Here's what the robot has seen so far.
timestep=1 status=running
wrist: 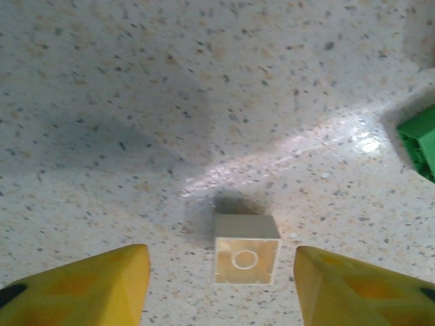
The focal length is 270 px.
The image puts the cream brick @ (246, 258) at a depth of 134 mm.
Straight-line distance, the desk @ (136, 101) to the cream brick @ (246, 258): 93 mm.
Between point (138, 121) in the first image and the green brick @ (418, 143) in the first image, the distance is 135 mm.
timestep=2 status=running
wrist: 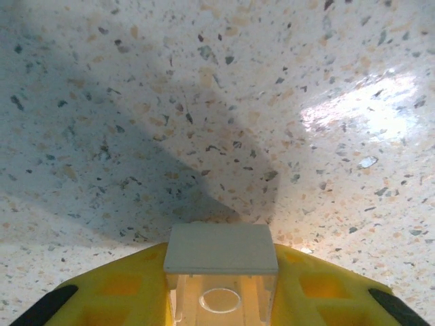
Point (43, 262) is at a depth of 107 mm.
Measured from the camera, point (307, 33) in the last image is 64 mm away.
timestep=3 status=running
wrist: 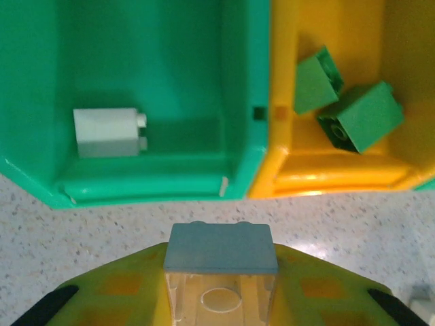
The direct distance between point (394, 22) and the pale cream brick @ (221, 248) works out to 208 mm.
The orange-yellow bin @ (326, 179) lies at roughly 166 mm from the camera.
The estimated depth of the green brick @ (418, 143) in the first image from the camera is 128 mm.
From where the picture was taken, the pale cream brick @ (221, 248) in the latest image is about 83 mm away.
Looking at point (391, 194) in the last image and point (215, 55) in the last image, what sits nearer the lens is point (215, 55) in the last image.
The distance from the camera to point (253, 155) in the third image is 124 mm.
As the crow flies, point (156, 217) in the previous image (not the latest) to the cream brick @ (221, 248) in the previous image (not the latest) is 26 mm.
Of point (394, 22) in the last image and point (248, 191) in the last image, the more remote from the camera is point (394, 22) in the last image.
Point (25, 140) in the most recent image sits 122 mm from the camera.
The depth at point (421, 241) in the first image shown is 159 mm.
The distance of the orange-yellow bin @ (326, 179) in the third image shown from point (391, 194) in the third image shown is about 101 mm.
